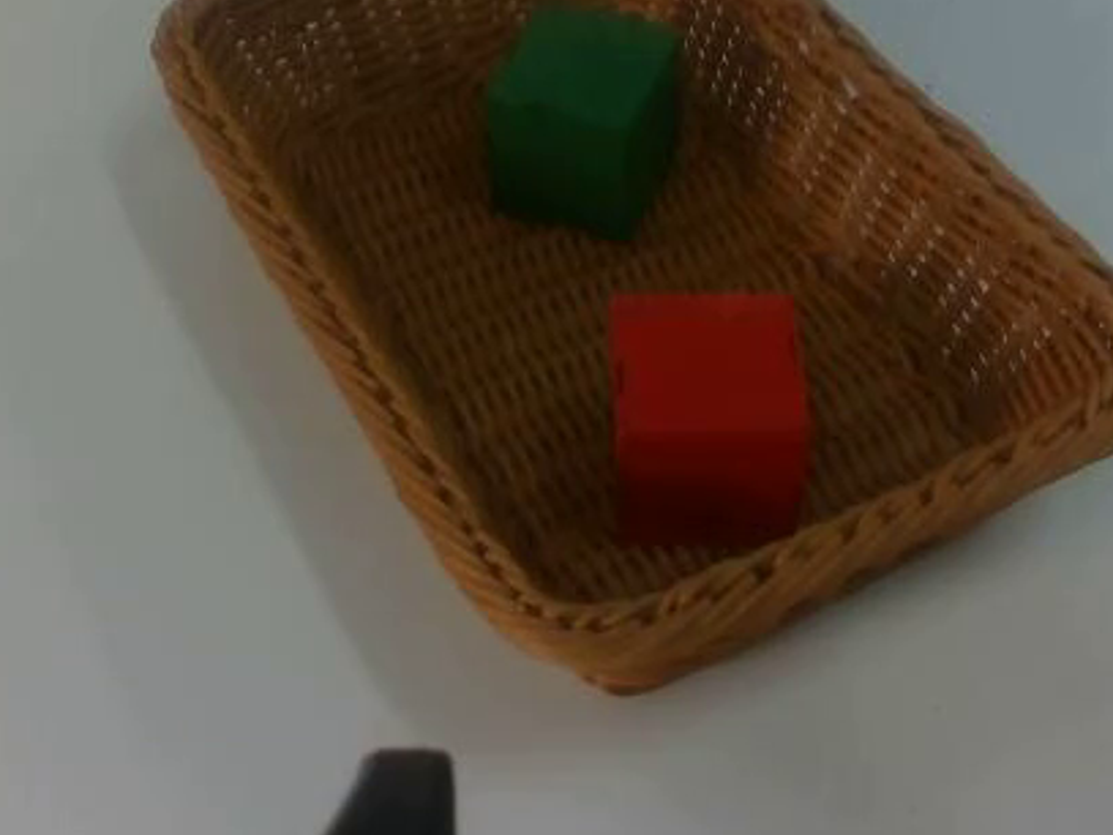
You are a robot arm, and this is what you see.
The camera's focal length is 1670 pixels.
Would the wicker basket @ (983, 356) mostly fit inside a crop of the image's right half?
yes
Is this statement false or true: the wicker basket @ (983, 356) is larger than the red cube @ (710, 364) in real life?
true
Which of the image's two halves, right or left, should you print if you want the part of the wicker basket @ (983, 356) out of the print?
left
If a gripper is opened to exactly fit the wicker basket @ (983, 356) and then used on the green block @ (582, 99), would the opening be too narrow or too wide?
too wide
